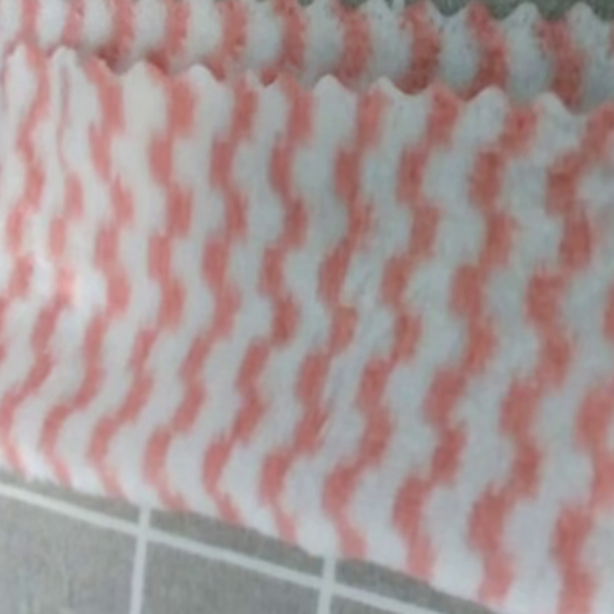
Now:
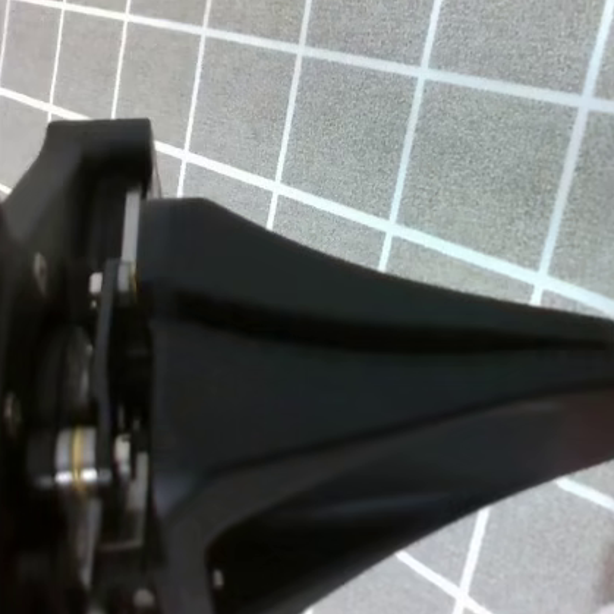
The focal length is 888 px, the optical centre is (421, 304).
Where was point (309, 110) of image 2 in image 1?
out of view
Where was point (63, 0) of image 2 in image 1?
out of view
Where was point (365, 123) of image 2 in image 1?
out of view
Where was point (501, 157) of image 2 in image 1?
out of view
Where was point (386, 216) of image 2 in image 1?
out of view
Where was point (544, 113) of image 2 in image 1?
out of view
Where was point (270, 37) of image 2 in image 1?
out of view
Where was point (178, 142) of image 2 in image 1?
out of view
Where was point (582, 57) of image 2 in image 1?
out of view
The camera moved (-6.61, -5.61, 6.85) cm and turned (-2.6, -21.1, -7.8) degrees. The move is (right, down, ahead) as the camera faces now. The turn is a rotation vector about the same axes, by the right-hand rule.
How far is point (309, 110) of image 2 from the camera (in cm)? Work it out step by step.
Same point in image 1: out of view, so can't triangulate
Depth ≈ 24.1 cm
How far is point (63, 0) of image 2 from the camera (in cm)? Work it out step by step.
Same point in image 1: out of view, so can't triangulate
Depth ≈ 33.0 cm
